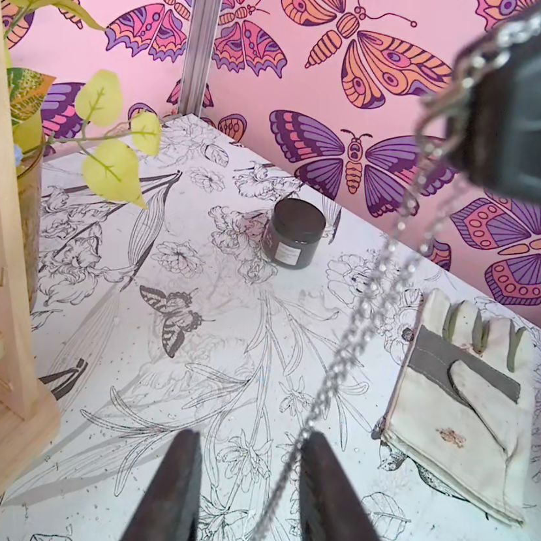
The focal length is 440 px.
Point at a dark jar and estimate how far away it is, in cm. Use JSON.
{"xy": [297, 223], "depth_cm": 55.8}
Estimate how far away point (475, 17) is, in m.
0.567
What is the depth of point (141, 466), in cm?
35.0
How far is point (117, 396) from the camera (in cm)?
38.8
